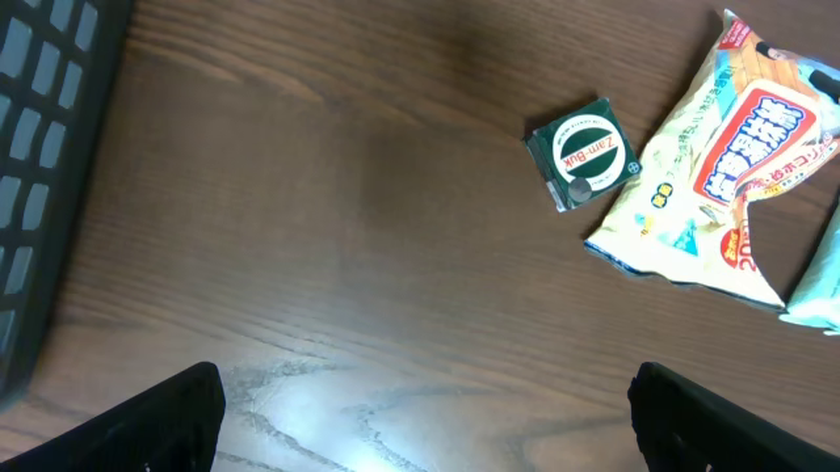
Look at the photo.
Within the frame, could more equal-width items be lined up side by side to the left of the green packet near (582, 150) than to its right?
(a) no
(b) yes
b

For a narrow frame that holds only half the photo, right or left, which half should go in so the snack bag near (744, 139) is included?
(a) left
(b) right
b

